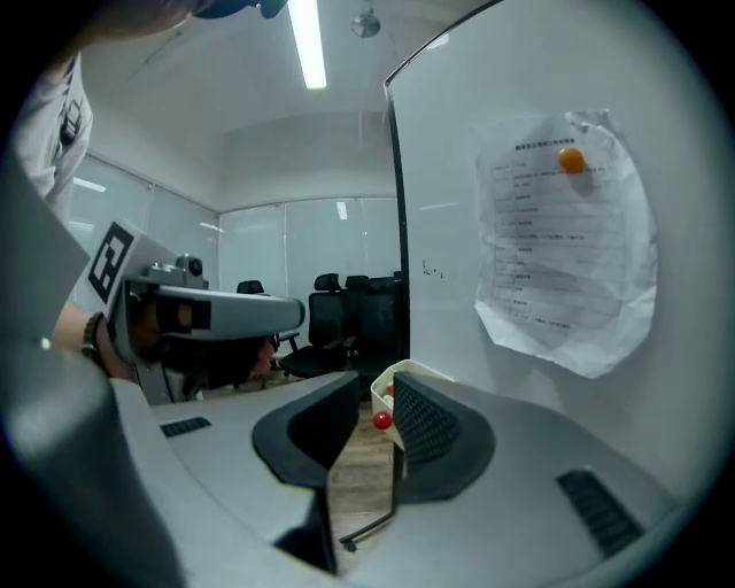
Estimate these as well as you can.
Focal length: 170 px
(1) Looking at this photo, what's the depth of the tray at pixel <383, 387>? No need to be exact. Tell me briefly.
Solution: 31 cm.
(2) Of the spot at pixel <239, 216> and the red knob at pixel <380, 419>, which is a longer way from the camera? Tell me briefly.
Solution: Looks like the spot at pixel <239, 216>.
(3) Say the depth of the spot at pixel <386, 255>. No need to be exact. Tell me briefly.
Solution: Around 239 cm.
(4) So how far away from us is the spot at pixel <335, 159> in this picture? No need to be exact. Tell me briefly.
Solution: 219 cm from the camera.
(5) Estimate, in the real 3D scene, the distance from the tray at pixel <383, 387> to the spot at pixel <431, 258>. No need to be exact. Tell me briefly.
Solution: approx 25 cm
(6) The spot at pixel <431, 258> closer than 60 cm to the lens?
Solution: yes
